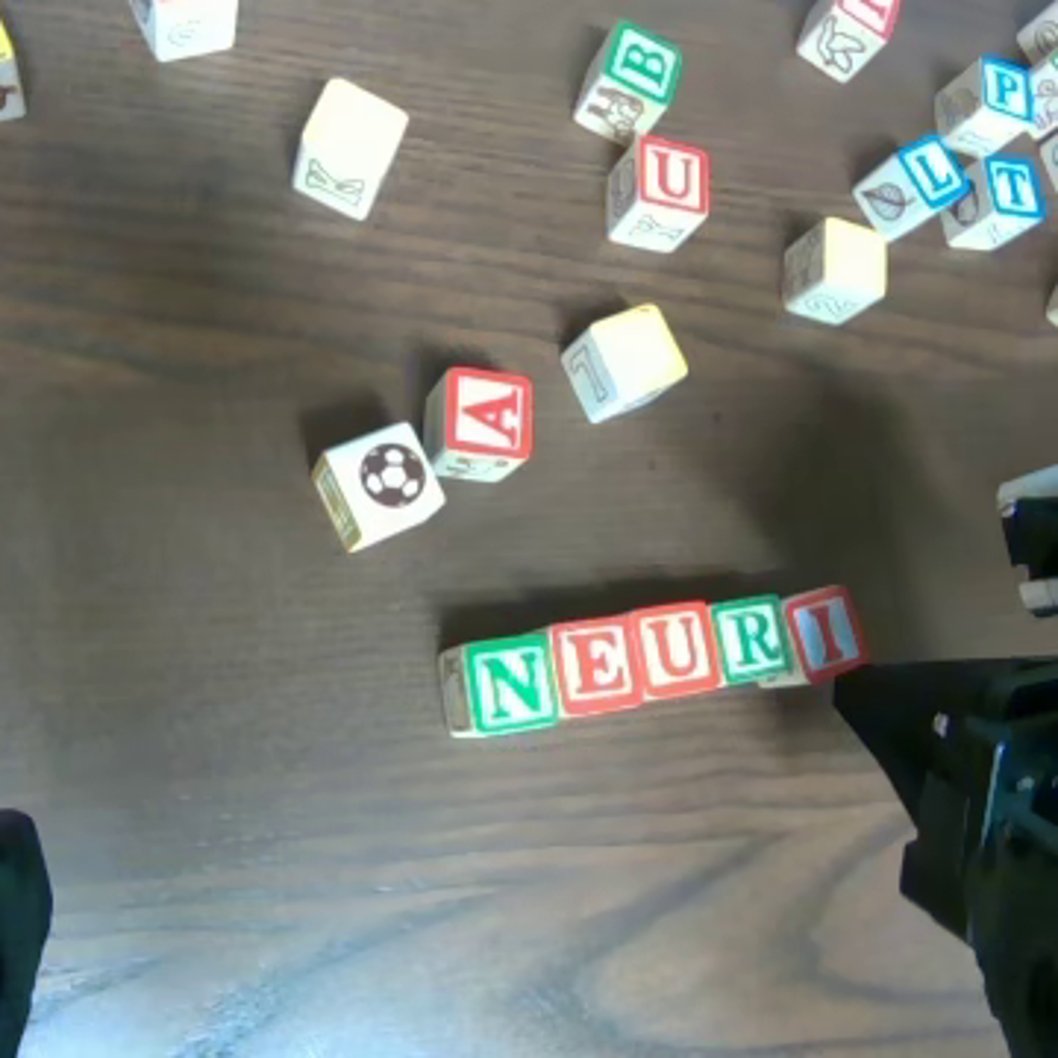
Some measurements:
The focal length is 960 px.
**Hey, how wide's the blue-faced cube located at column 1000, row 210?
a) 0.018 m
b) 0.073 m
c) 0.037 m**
c

